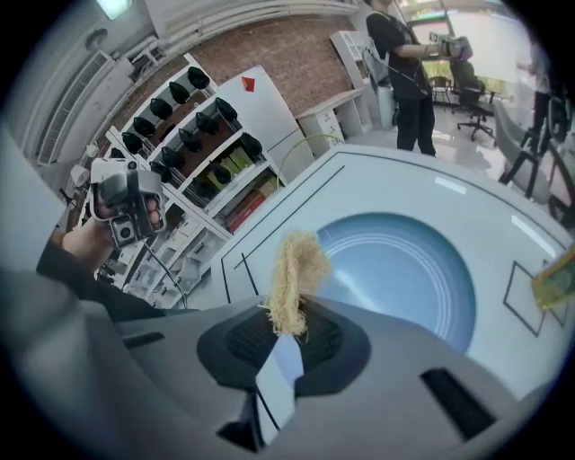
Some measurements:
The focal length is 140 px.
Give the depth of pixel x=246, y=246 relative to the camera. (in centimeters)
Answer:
Pixel x=246, y=246 has a depth from the camera of 35.5 cm.
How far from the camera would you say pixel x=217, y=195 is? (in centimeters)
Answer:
The distance from the camera to pixel x=217, y=195 is 157.3 cm.
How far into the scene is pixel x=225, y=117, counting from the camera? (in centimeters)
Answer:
Looking through the camera, pixel x=225, y=117 is about 100.2 cm away.
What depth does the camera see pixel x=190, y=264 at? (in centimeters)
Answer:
In this image, the depth of pixel x=190, y=264 is roughly 158.1 cm.
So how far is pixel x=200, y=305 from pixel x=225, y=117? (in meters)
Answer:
As the crow flies, pixel x=200, y=305 to pixel x=225, y=117 is 2.229 m.
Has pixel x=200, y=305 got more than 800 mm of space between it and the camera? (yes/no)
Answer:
Yes
